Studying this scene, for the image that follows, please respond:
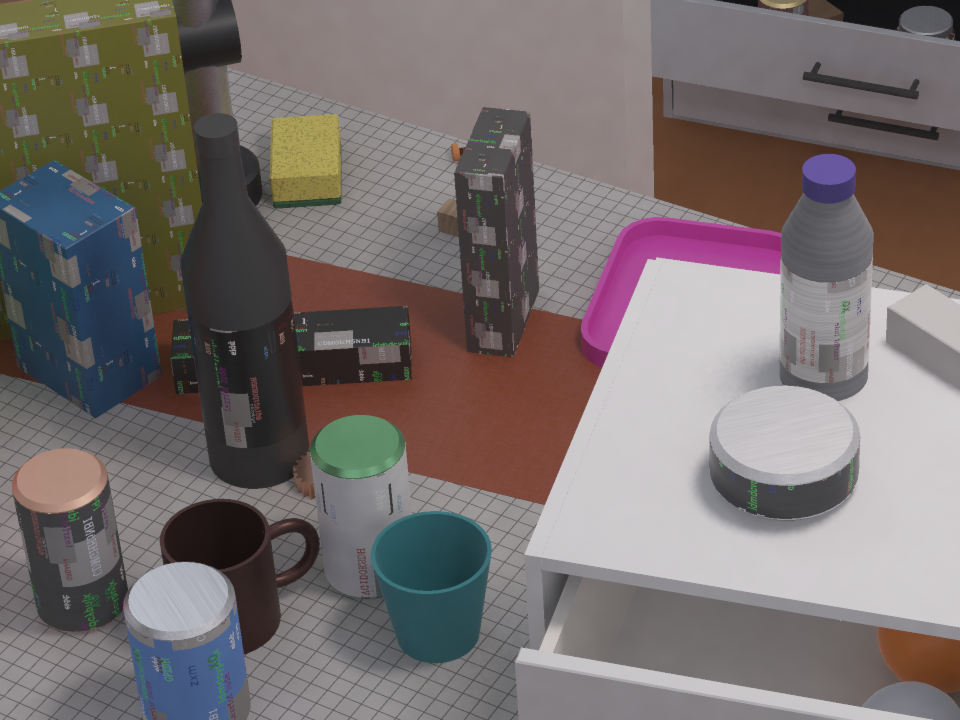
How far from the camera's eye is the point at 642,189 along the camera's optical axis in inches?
141.70

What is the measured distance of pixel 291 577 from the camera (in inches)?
82.11

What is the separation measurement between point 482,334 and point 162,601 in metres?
0.44

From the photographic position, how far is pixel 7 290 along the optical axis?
226.6cm

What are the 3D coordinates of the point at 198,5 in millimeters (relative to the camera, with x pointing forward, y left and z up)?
(2338, 223, 280)

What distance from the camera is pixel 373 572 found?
2076 millimetres

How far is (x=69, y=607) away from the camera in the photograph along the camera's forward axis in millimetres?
2065

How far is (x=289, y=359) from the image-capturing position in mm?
2141

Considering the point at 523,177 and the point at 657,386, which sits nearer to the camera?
the point at 657,386

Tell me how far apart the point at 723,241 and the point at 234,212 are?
1.619 ft

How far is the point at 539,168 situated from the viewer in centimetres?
249.2

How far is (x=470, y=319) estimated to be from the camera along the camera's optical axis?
228.3cm

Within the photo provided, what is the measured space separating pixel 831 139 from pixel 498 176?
6.354 ft

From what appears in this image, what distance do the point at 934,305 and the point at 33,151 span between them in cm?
78.7

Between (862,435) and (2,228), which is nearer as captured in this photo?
(862,435)

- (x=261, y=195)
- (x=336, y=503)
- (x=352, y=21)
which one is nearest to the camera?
(x=336, y=503)

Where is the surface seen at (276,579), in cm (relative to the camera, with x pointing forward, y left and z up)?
(208.2, 14.3, -15.5)
